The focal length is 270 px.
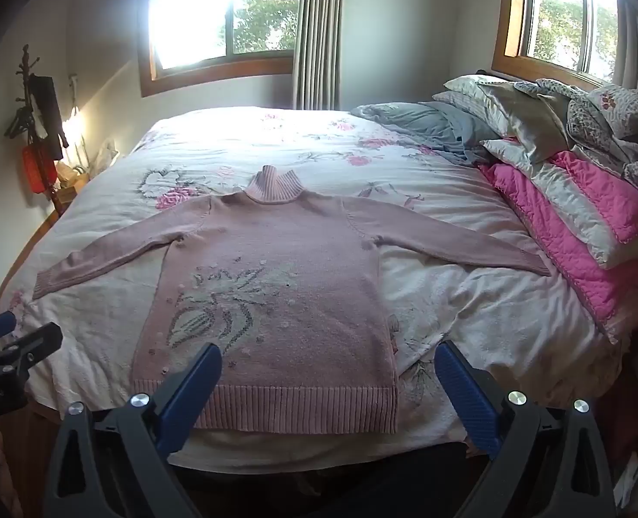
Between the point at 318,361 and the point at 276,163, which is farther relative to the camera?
the point at 276,163

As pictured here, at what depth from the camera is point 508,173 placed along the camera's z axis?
715 millimetres

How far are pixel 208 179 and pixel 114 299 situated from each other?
17.36 inches

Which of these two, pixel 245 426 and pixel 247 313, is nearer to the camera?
pixel 245 426

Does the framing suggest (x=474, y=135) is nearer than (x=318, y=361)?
No

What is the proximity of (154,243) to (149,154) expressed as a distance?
587mm

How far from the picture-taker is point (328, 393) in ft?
1.19

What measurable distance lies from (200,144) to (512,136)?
117.4 cm

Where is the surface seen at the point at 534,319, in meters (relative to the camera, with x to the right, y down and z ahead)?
(0.432, 0.118, 0.391)

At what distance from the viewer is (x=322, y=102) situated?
1.80 metres

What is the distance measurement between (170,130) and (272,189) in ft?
2.79

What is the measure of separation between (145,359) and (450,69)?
2609 millimetres

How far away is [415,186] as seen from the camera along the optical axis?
70.4 cm

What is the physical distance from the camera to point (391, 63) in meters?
1.64

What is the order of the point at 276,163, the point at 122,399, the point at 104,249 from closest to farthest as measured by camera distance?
the point at 122,399, the point at 104,249, the point at 276,163

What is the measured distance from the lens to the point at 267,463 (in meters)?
0.32

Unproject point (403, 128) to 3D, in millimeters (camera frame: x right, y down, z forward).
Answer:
(405, -637, 1134)

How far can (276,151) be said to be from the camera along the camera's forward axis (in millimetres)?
885

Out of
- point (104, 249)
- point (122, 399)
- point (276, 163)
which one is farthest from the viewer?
point (276, 163)

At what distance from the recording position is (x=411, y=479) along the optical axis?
278 millimetres

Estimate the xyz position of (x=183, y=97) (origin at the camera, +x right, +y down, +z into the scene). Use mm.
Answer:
(-1162, -1385, 1742)

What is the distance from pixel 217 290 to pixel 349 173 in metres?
0.51

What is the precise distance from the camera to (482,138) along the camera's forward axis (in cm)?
82.8
